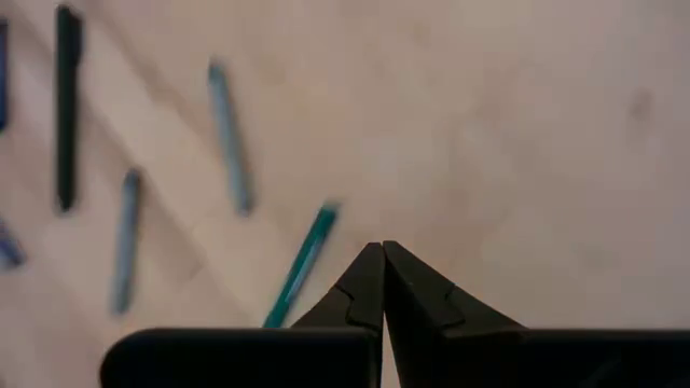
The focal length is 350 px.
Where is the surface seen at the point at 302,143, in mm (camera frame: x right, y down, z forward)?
(-23, -27, 183)

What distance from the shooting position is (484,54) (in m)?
0.16

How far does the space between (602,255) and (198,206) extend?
0.654 ft

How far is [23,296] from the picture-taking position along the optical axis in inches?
9.19

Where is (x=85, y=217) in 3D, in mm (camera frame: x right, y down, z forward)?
(-168, 14, 222)

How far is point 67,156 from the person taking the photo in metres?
0.22

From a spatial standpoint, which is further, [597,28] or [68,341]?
[68,341]

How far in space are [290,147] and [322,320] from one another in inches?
5.36

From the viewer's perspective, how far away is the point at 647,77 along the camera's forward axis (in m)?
0.14

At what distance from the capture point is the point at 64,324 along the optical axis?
0.729ft

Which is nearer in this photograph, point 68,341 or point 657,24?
point 657,24

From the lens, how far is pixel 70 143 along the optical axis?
0.736ft

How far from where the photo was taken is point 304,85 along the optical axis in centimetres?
18.5

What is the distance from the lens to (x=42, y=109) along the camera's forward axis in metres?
0.24

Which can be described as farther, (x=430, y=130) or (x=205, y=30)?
(x=205, y=30)

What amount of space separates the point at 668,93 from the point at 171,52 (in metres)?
0.25

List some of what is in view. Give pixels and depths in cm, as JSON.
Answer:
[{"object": "green crayon", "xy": [300, 264], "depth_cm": 17.7}]

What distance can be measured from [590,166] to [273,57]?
0.535ft
